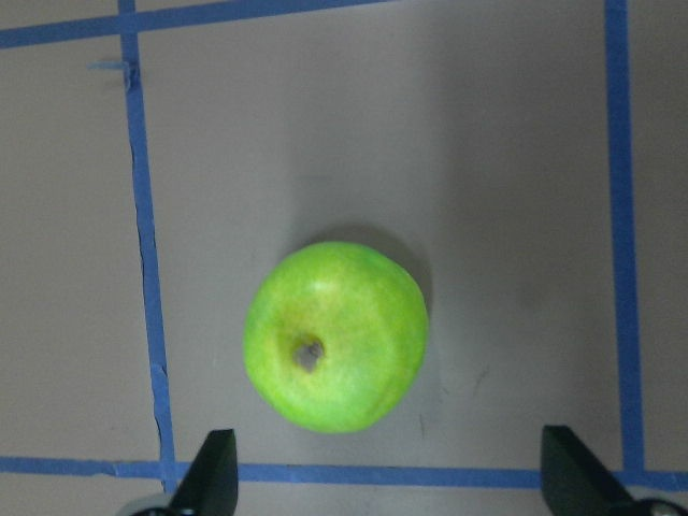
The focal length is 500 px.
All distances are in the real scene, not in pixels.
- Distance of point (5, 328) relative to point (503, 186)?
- 11.0 inches
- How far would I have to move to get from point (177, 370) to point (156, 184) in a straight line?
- 3.9 inches
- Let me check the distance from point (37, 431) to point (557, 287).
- 11.5 inches
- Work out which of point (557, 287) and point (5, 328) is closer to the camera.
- Point (557, 287)
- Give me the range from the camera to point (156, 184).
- 10.3 inches
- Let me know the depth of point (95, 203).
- 10.5 inches
